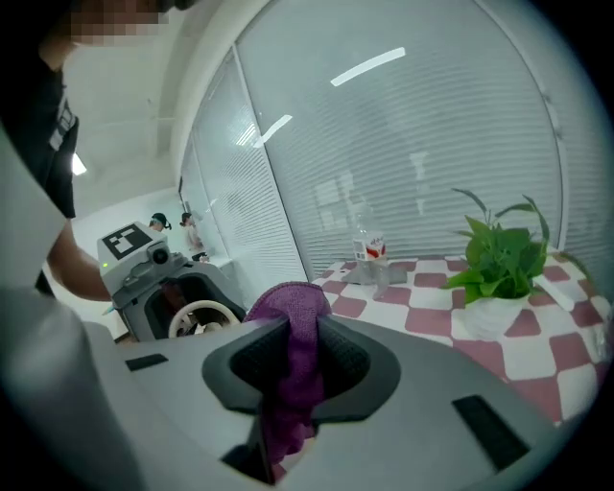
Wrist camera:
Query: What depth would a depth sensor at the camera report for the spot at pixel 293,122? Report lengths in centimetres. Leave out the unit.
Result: 52.2
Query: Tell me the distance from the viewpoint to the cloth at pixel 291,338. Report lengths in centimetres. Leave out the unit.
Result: 9.4
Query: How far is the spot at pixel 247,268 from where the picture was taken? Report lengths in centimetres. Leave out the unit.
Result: 127.7
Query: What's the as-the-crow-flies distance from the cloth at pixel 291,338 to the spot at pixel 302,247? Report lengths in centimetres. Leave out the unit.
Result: 67.0
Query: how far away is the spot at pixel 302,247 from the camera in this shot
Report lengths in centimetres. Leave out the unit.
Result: 76.3
